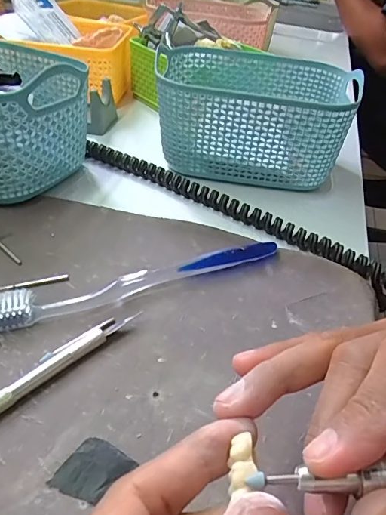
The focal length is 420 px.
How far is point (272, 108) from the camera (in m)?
0.34
